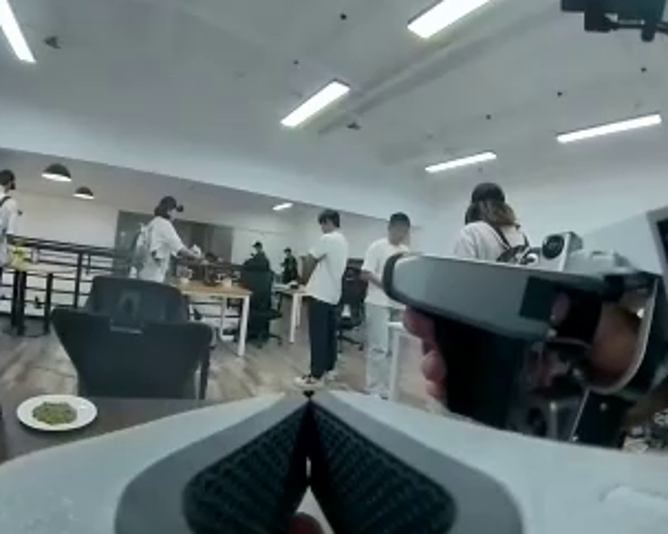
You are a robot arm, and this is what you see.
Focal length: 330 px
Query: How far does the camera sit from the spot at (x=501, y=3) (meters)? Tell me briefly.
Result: Depth: 2.31 m.
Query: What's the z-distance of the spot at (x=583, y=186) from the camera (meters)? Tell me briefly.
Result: It's roughly 4.46 m from the lens.
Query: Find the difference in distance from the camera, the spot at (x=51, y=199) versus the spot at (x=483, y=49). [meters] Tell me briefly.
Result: 1.53 m more distance.
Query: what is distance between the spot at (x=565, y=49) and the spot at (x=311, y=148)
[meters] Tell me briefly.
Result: Approximately 4.01 m.
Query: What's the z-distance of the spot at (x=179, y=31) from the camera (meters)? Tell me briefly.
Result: Roughly 3.18 m from the viewpoint.
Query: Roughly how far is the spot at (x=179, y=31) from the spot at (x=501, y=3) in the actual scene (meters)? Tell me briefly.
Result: Somewhere around 3.55 m.
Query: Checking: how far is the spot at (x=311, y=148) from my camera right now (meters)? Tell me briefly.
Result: Close to 5.51 m.
